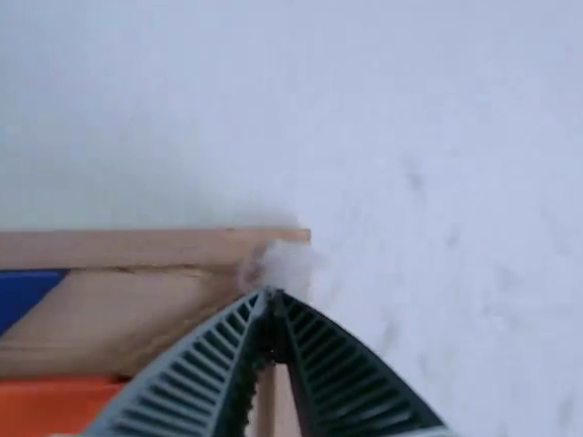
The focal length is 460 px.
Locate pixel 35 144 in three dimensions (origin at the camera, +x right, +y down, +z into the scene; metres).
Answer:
(-0.068, -0.020, 0.123)

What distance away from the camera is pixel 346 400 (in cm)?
8.8

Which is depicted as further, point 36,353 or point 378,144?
point 378,144

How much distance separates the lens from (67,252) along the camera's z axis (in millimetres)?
122

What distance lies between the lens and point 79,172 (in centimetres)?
12.5

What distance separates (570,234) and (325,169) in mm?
90

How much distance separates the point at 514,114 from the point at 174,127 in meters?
0.111

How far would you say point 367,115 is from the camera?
0.469 feet

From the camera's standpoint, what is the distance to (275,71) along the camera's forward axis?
137 mm

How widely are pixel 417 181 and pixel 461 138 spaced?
21 millimetres

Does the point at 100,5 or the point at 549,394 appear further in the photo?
the point at 549,394

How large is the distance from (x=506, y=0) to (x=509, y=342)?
0.376 feet

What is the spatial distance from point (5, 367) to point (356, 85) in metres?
0.125

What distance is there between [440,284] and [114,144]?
0.352 ft

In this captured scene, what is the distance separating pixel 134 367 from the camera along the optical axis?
0.409ft

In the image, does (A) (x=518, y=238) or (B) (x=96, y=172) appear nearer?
(B) (x=96, y=172)

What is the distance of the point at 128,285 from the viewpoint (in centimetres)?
12.4

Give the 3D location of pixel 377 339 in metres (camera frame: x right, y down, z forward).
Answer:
(0.027, 0.038, 0.142)

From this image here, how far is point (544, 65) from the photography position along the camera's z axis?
0.157m

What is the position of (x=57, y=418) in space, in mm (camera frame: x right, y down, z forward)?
(-59, 50, 116)

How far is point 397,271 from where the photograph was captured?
0.144 meters
